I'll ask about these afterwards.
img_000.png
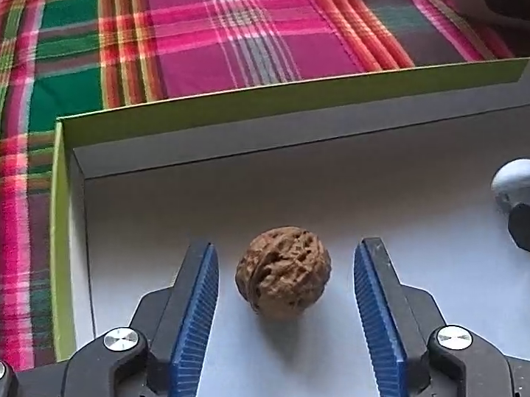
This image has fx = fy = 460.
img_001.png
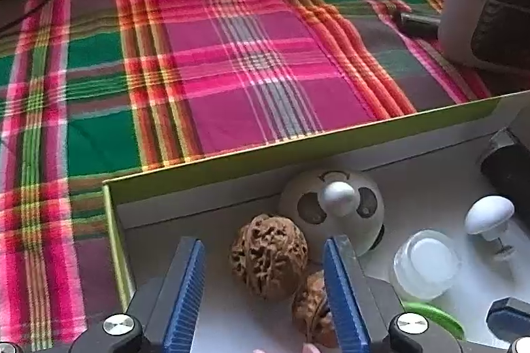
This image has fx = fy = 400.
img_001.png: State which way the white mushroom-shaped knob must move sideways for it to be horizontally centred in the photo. Left.
